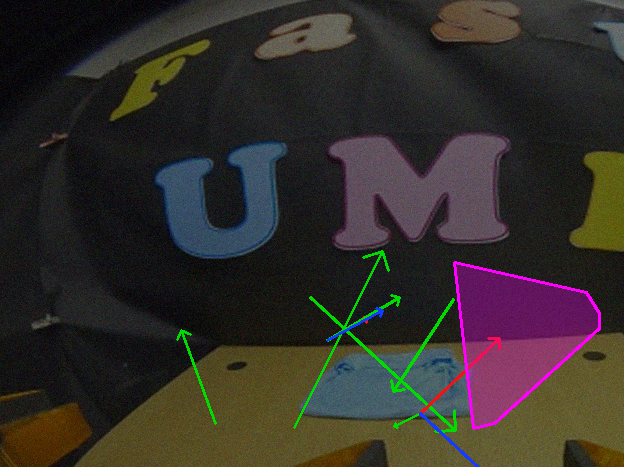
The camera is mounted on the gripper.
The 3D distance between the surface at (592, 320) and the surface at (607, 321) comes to 0.026m.
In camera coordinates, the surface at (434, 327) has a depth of 0.439m.
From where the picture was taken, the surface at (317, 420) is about 0.317m away.
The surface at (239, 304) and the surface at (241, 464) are 0.271m apart.
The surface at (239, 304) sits 0.509m from the camera.
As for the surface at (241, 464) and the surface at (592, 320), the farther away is the surface at (592, 320).
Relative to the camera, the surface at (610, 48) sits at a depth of 0.291m.
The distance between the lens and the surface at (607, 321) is 0.359m.
